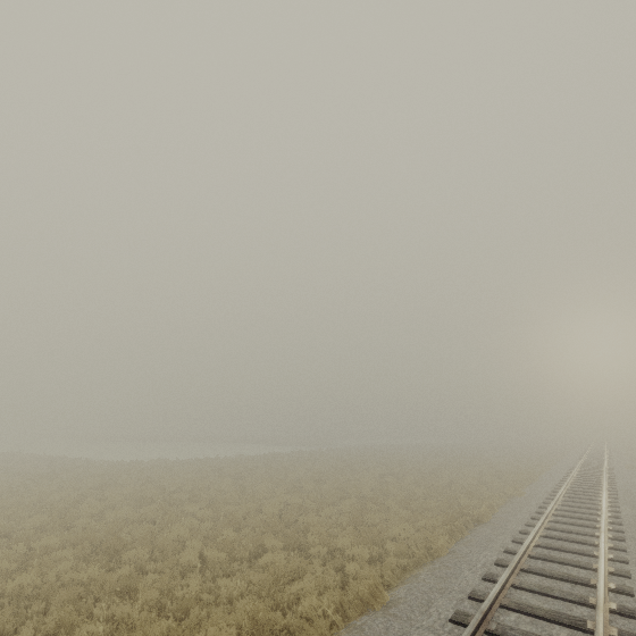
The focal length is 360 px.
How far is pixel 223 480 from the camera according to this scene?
1992 cm

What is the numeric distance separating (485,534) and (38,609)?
466 inches

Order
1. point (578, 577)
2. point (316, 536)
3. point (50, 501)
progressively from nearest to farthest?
1. point (578, 577)
2. point (316, 536)
3. point (50, 501)

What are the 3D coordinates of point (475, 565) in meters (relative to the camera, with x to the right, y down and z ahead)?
(3.79, 6.07, 8.65)

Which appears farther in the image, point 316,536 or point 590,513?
point 590,513

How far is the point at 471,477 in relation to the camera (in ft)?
76.4

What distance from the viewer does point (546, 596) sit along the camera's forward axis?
6977 mm

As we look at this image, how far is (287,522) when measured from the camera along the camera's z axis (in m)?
13.0

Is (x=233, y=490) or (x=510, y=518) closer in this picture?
(x=510, y=518)

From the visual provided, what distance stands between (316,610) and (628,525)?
1172 centimetres

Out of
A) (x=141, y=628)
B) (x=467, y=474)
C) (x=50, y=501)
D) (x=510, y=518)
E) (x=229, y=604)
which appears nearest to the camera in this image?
(x=141, y=628)

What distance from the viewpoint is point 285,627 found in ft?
21.4

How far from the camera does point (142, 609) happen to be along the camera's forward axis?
6831mm

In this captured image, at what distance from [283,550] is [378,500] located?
7.34 m

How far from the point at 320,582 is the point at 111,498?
11687 mm

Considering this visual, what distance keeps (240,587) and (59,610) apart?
355 centimetres

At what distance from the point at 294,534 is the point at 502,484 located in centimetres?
1606

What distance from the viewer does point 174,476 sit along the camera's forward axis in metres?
21.1

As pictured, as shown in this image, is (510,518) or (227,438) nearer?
(510,518)
